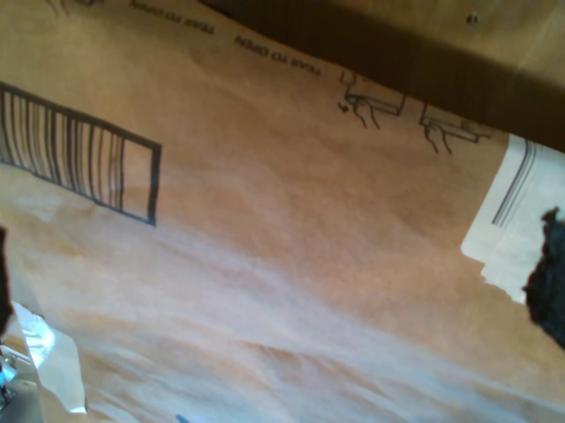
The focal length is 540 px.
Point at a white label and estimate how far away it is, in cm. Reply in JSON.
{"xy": [513, 228], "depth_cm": 15.5}
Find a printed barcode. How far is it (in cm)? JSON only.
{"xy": [85, 159], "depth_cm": 18.4}
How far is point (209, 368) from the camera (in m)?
0.311
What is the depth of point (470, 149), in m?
0.151
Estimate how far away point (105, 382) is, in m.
0.383
